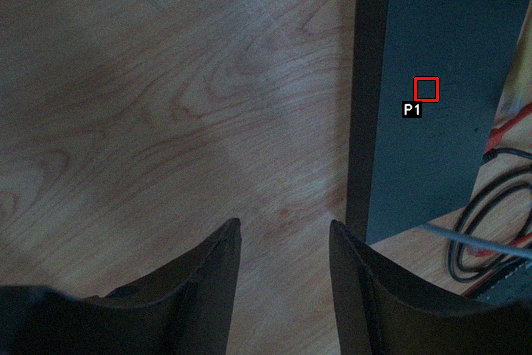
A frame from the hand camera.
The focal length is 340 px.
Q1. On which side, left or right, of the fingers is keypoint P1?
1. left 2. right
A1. 2

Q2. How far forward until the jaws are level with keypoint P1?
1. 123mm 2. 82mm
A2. 2

